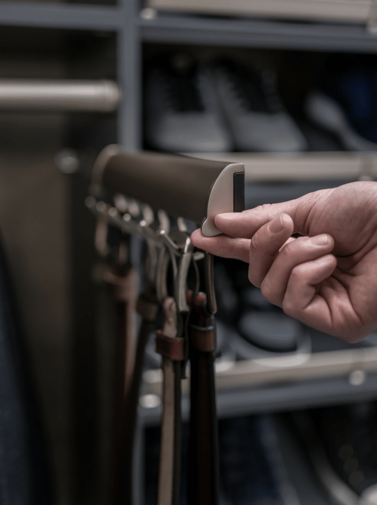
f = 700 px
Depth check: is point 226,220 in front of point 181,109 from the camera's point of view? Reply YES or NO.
YES
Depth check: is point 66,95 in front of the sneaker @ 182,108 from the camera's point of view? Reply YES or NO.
YES
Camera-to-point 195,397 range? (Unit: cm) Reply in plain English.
The photo places point 195,397 at a depth of 63.7 cm.
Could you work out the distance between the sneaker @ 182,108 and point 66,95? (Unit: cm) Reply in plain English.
The estimated distance from point 66,95 to the sneaker @ 182,108 is 20.8 cm.
